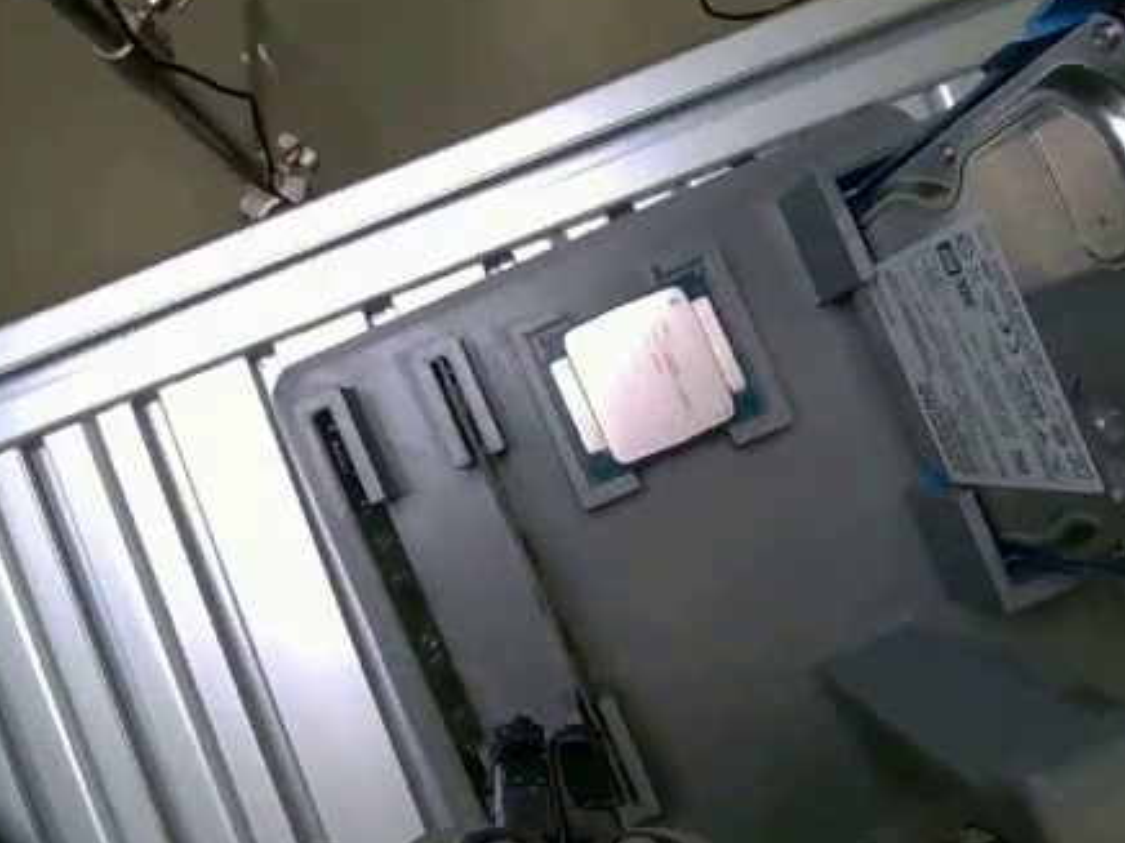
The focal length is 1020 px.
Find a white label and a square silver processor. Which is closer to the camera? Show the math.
White label: at (986, 364), depth ≈ 22.5 cm
Square silver processor: at (651, 375), depth ≈ 28.6 cm
Depths: 22.5 < 28.6
Closer to the camera: white label
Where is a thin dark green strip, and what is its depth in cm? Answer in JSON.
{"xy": [416, 617], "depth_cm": 29.1}
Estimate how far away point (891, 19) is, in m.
0.298
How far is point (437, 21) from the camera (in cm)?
115.2
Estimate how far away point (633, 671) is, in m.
0.299
